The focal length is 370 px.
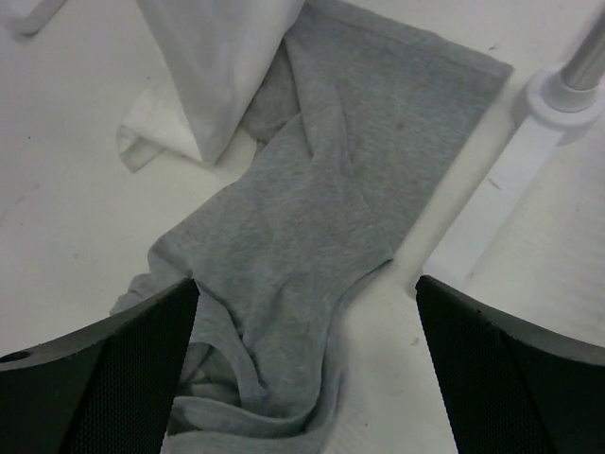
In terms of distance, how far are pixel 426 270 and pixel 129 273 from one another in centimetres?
25.1

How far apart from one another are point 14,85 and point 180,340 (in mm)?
446

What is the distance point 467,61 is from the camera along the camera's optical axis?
32.1cm

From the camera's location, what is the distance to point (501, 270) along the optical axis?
0.275 m

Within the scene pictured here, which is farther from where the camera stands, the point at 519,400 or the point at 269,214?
the point at 269,214

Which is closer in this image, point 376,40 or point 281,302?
point 281,302

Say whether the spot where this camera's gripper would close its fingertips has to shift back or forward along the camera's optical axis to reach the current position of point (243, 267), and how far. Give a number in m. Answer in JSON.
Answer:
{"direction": "forward", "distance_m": 0.124}

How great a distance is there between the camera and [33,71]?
1.342 feet

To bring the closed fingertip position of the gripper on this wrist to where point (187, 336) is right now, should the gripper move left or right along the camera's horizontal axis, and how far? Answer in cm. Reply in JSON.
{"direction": "left", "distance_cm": 4.4}

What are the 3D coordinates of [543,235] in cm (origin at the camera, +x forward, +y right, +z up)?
(27.6, 17.5, -0.2)

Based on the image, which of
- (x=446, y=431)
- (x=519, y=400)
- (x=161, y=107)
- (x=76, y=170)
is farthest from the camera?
(x=76, y=170)

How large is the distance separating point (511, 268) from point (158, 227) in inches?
11.57

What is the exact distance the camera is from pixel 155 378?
0.108 meters

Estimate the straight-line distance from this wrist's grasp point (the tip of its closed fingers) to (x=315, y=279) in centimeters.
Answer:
12.6

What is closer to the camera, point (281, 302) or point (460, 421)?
point (460, 421)

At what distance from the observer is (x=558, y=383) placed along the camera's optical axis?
0.213 feet

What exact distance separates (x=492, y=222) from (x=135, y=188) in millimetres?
308

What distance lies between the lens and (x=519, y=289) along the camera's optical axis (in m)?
0.269

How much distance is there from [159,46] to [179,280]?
158 millimetres

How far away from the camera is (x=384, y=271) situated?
0.289m

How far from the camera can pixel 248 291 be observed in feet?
0.908

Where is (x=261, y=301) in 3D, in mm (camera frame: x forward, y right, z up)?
(258, -34, -47)

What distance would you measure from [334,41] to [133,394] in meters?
0.345

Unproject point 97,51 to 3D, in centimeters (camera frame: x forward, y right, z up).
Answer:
(40.1, -23.2, 19.8)

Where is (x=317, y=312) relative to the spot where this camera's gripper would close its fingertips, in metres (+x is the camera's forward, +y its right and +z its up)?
(0.118, 0.006, -0.039)

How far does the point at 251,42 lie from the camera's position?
29.1cm

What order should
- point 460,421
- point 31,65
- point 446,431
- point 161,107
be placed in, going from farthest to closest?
point 31,65, point 161,107, point 446,431, point 460,421
